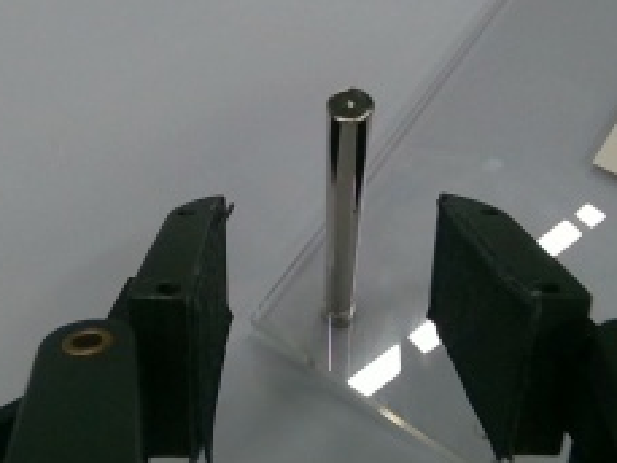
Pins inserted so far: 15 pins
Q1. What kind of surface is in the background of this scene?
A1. It is a plain, smooth grey surface with a clear sheet on it.

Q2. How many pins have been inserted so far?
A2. 15 pins

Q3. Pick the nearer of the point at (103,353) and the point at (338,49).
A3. the point at (103,353)

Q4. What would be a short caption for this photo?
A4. Metal rod between gripper fingers

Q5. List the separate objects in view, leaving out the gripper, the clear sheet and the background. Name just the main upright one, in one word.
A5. Rod

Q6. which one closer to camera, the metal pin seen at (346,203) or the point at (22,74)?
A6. the metal pin seen at (346,203)

